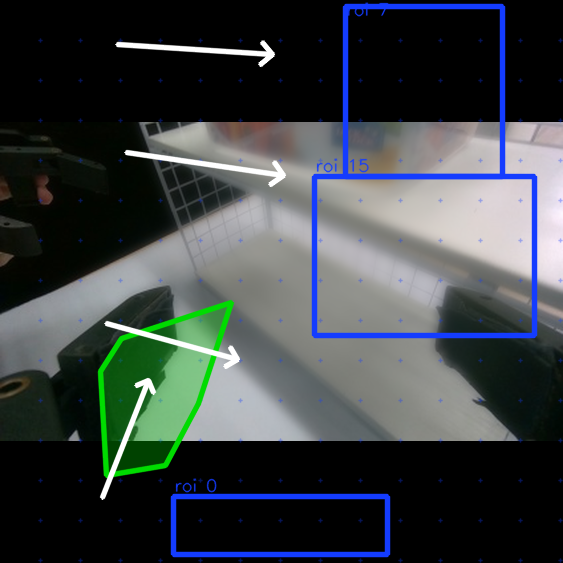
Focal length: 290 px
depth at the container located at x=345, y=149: 15.6 centimetres
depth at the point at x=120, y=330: 6.6 centimetres
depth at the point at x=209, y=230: 53.0 centimetres
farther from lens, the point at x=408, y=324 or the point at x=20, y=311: the point at x=20, y=311
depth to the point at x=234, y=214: 56.0 centimetres
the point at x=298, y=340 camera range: 32.1 centimetres
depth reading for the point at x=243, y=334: 35.2 centimetres
